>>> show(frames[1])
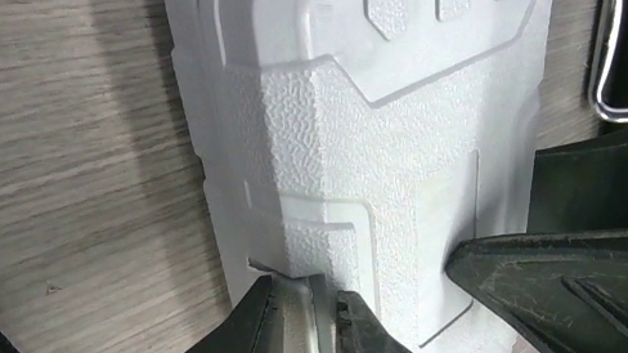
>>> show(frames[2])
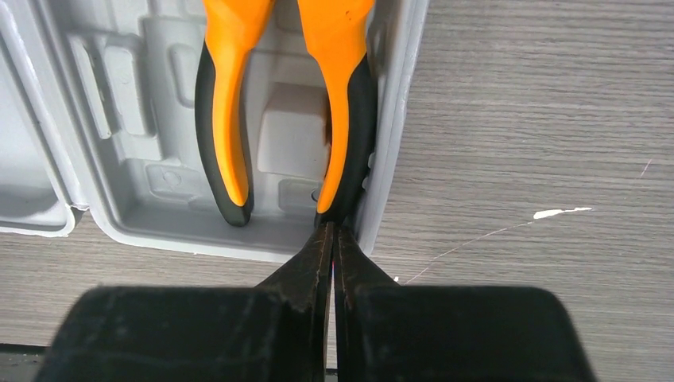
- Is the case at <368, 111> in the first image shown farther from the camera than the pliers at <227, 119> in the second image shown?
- Yes
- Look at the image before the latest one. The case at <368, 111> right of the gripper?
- Yes
